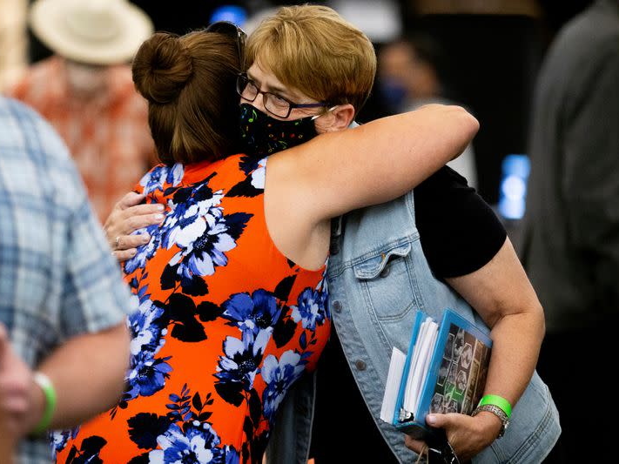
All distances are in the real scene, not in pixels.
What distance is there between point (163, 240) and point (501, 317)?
33.3 inches

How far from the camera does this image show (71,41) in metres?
13.7

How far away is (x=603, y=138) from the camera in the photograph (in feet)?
24.5

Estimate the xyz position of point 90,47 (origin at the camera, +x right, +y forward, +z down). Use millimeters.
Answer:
(-1473, 13563, -1239)

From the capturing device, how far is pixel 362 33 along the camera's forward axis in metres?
4.82

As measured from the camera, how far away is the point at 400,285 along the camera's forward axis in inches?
184

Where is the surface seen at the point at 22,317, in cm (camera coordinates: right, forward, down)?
(-38, 268, 11)

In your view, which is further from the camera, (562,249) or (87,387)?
(562,249)

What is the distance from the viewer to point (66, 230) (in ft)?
9.08

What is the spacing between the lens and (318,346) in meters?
4.74

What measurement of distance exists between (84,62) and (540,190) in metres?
5.74

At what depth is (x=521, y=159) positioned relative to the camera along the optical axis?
18.2m

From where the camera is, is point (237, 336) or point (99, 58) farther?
point (99, 58)

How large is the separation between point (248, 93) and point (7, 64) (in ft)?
50.5

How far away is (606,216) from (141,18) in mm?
8426

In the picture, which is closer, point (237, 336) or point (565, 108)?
point (237, 336)

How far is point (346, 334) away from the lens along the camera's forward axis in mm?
4727

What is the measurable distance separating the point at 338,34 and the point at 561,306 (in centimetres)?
328

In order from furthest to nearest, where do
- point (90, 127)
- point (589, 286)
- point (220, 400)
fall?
point (90, 127), point (589, 286), point (220, 400)

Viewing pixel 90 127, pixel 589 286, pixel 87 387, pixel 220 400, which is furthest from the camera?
pixel 90 127

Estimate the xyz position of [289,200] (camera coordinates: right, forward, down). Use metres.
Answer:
(-0.04, 4.44, -0.07)

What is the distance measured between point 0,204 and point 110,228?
2420 millimetres

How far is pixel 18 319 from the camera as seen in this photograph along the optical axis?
2.67m
